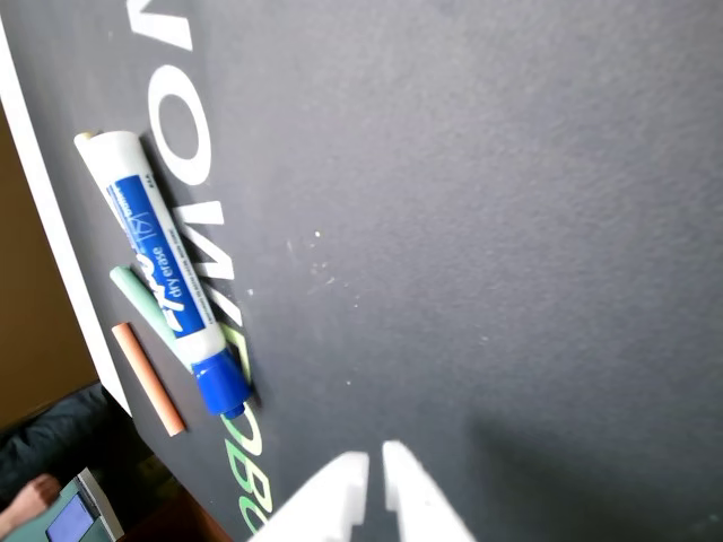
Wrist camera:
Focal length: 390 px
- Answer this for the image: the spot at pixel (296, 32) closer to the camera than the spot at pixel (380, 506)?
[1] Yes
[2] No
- [1] Yes
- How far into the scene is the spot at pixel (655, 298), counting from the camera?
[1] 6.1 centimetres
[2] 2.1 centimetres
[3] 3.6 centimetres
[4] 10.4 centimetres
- [1] 6.1 centimetres
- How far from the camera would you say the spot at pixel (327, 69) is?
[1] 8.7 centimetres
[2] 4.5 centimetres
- [1] 8.7 centimetres
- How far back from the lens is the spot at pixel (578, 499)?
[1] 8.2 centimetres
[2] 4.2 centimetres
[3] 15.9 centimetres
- [1] 8.2 centimetres
